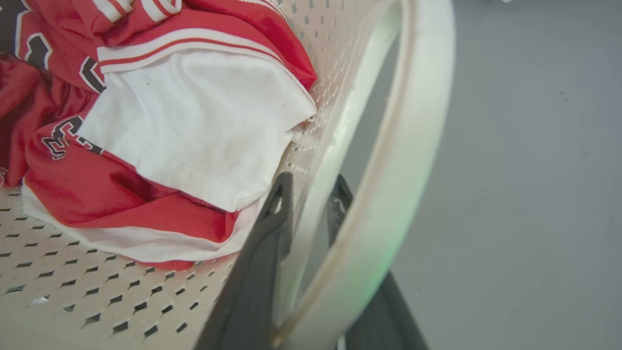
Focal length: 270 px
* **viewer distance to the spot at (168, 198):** 204 mm
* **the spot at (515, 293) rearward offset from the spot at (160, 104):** 97 mm
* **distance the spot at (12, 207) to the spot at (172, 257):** 126 mm
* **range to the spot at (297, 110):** 213 mm
